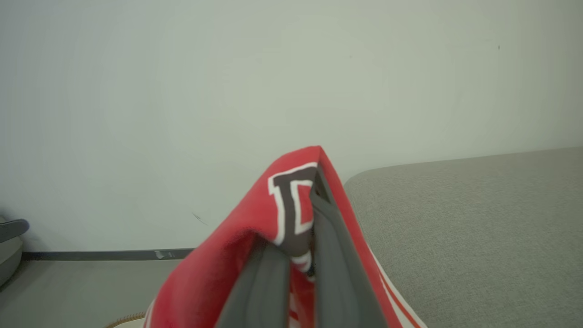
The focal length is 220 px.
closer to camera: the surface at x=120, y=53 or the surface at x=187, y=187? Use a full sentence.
From the camera's viewpoint, the closer of the surface at x=120, y=53 and the surface at x=187, y=187 is the surface at x=120, y=53.
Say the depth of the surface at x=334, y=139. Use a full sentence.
The distance from the camera to the surface at x=334, y=139 is 22.4 in.
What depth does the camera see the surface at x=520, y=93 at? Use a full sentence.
The range from the camera to the surface at x=520, y=93 is 19.3 in.
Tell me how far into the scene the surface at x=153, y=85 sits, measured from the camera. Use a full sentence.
The surface at x=153, y=85 sits 21.2 in from the camera.
